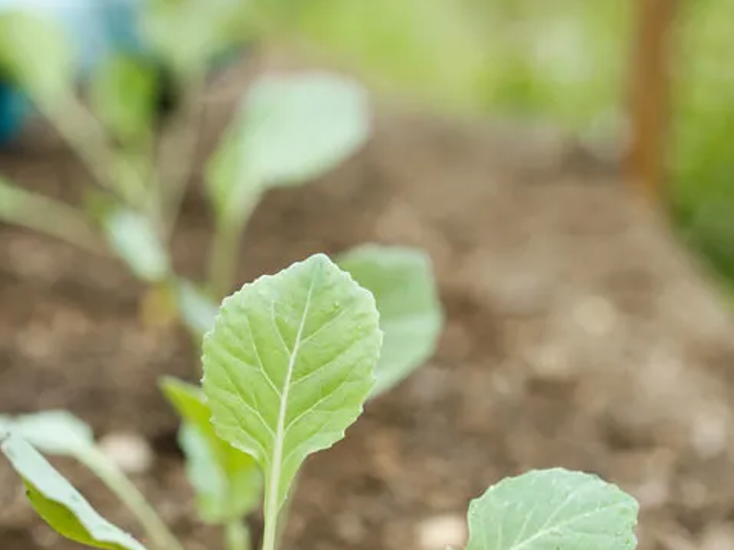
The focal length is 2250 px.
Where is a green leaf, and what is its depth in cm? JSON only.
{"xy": [289, 365], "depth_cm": 70.6}
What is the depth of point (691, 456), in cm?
100.4
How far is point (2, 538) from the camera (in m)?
0.896
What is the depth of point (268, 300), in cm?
69.7
